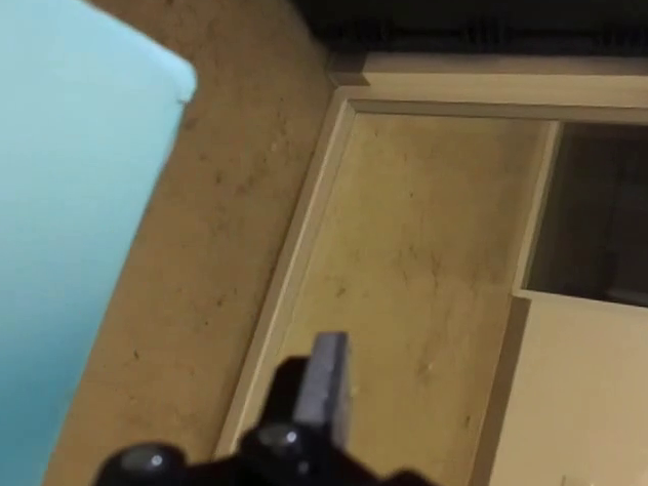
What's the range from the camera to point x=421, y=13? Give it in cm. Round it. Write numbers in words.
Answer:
one hundred sixty-eight centimetres
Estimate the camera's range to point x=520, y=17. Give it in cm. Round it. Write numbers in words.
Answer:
one hundred fifty-nine centimetres
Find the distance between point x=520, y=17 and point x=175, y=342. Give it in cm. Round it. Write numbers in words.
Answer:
one hundred centimetres
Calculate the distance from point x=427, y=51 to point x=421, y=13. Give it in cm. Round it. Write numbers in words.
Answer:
fifteen centimetres
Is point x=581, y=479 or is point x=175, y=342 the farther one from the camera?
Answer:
point x=581, y=479
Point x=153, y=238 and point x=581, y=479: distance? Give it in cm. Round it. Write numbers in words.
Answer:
one hundred ninety-one centimetres
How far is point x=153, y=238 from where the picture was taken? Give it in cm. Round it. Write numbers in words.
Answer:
one hundred fifty-two centimetres
